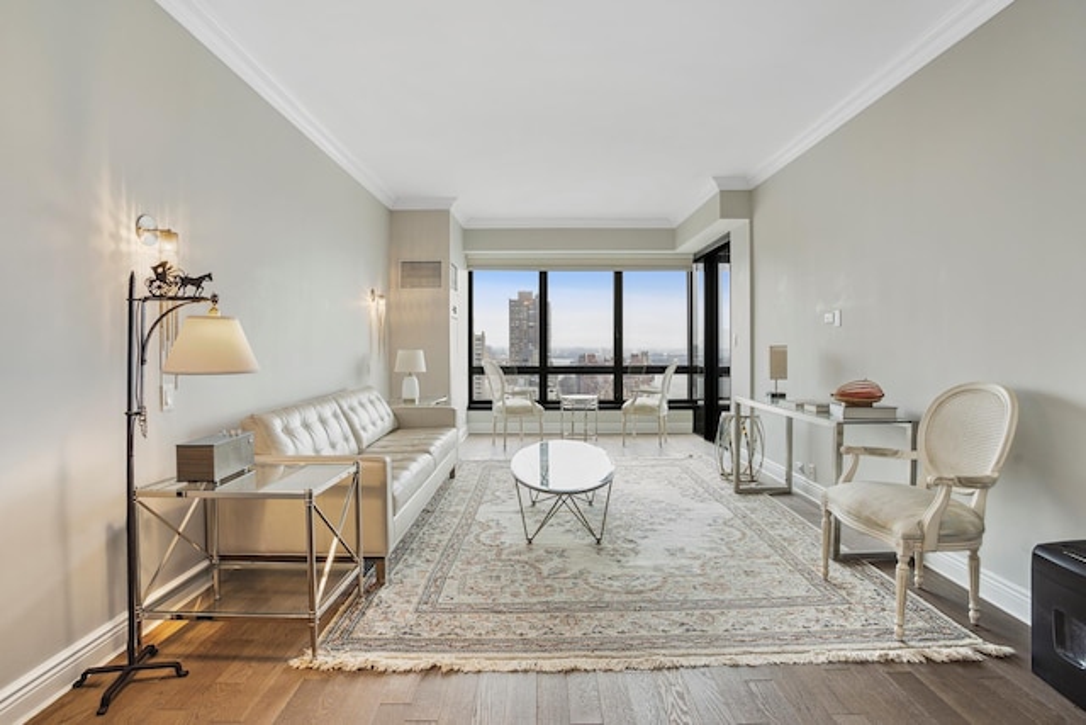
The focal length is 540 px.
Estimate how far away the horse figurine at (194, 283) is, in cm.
205.9
